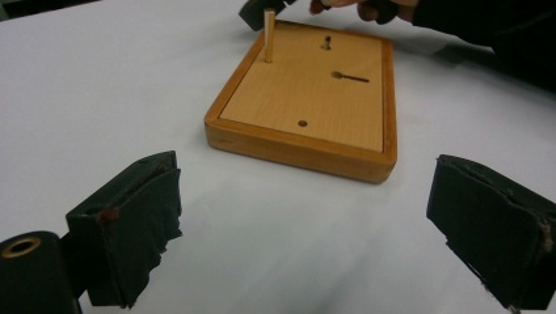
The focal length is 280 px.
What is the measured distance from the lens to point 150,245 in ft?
0.245

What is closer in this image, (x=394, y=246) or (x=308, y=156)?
(x=394, y=246)

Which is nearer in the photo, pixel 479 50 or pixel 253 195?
pixel 253 195

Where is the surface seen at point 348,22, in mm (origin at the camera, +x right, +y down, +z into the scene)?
(87, -162, 343)

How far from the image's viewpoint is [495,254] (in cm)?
6.9

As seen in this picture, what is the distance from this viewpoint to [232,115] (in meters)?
0.182

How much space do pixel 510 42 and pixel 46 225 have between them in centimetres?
37.9

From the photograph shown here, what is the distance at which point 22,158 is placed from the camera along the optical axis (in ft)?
0.563

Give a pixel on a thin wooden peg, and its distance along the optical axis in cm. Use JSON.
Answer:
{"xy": [269, 35], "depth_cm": 22.4}

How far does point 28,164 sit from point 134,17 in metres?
0.222

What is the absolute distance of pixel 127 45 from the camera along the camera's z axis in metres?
0.276

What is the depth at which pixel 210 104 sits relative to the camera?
0.219 meters

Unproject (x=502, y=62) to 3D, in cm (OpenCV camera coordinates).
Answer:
(23.1, -9.7, 28.7)

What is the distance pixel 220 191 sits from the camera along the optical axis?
0.538ft

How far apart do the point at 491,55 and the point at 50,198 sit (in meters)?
0.410

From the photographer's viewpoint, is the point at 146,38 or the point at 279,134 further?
the point at 146,38

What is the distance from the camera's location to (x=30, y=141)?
0.596ft

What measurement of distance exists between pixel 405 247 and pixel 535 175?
0.119 metres
